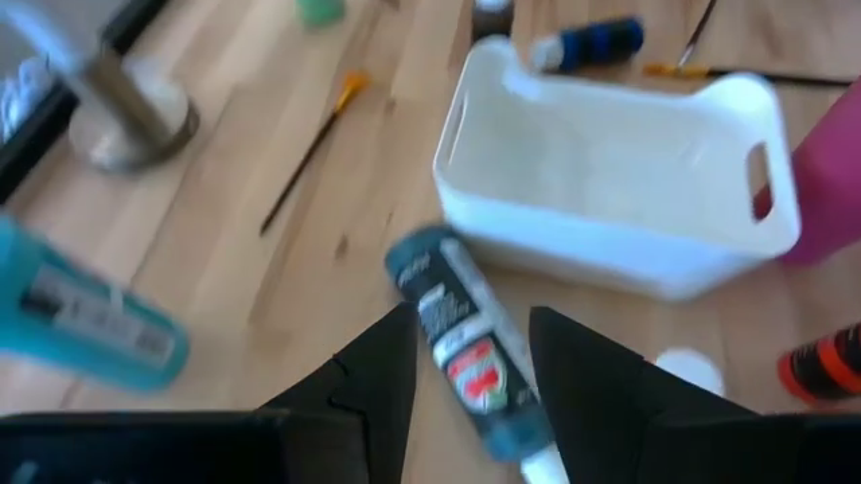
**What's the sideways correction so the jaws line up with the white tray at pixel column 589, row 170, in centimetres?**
right: 11 cm

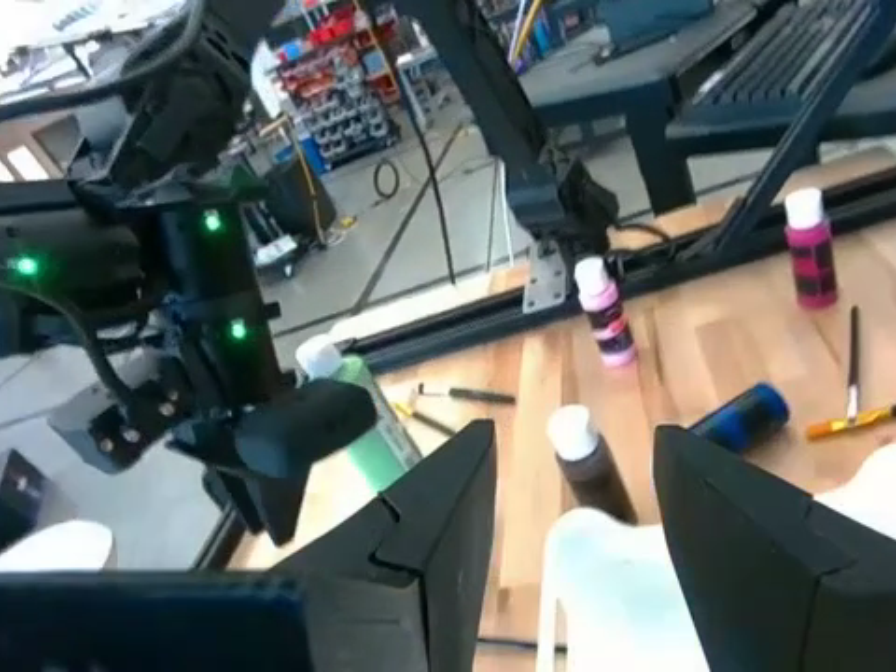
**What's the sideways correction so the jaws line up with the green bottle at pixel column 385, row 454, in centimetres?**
left: 12 cm

